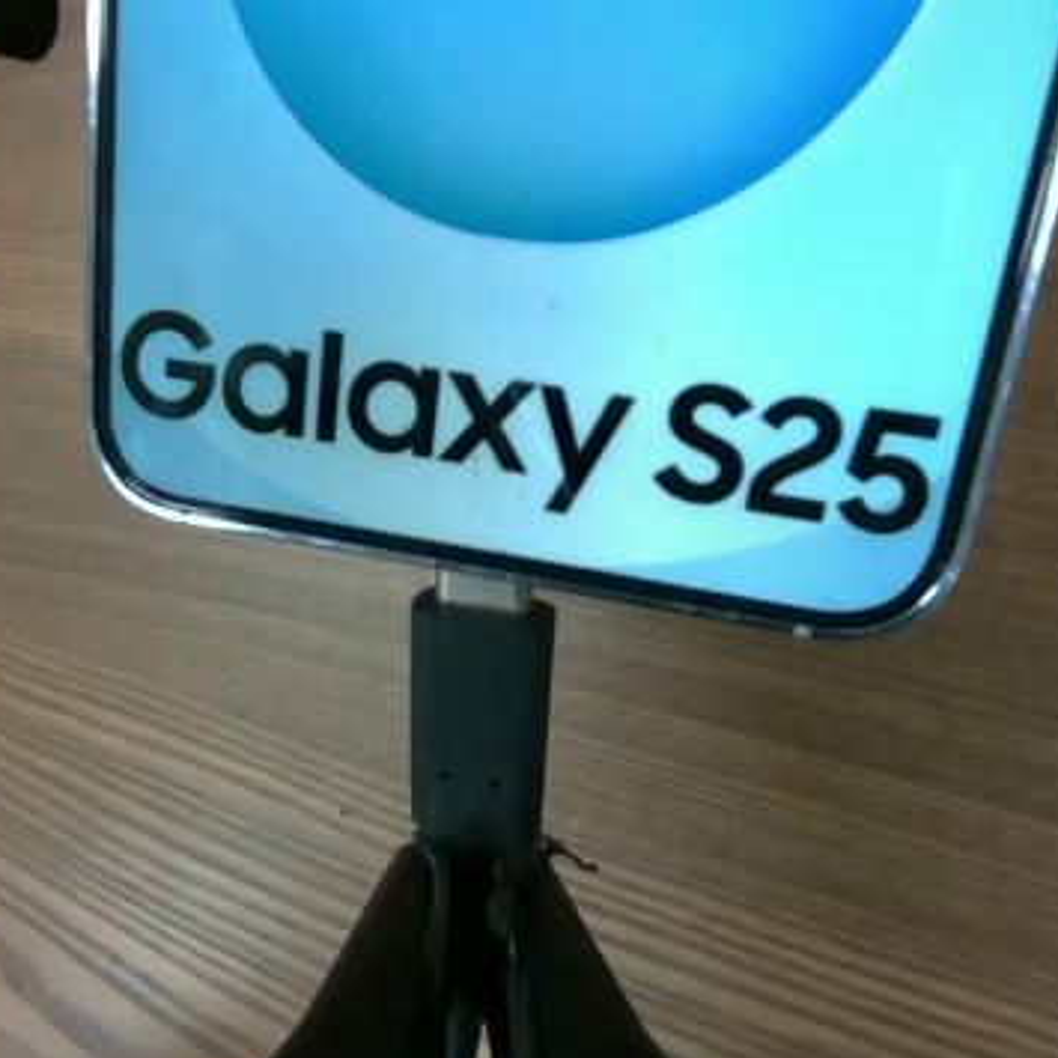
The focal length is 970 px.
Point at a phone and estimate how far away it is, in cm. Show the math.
Position in the image: (564, 266)
Endpoints: (93, 317), (1029, 317)
Size in the image = 1029 − 93 = 936 px
Actual size ≈ 6.8 cm
Distance from the camera = focal length × actual size / size in the image = 970 × 6.8 / 936 = 7.0 cm
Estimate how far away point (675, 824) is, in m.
0.28
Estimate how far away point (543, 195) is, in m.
0.07
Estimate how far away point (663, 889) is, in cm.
27.8
